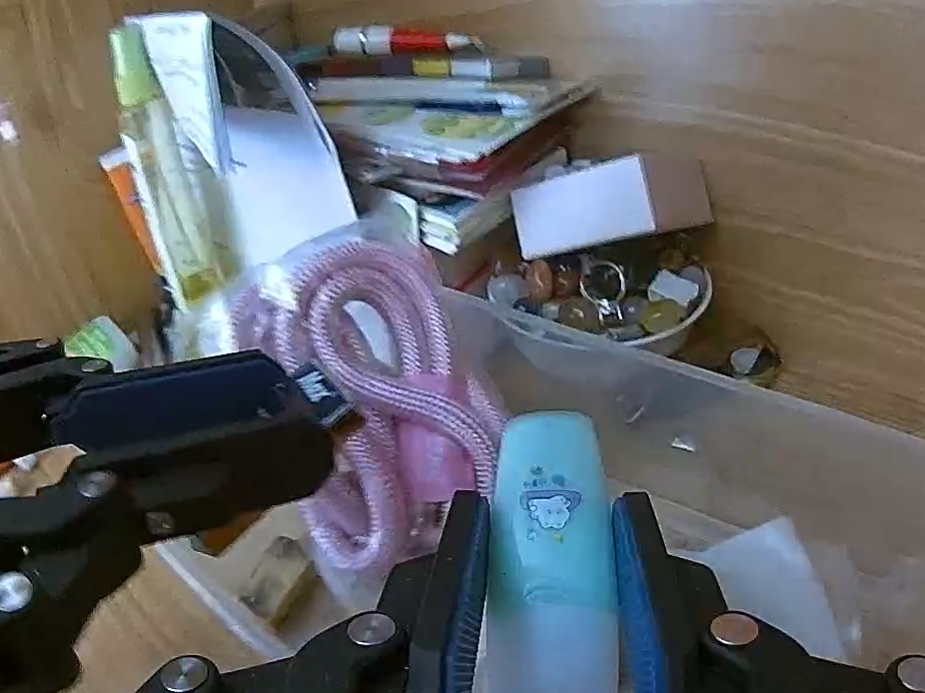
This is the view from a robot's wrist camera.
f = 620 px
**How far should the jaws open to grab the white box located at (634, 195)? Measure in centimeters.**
3.4 cm

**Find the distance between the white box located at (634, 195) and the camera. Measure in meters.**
0.250 m

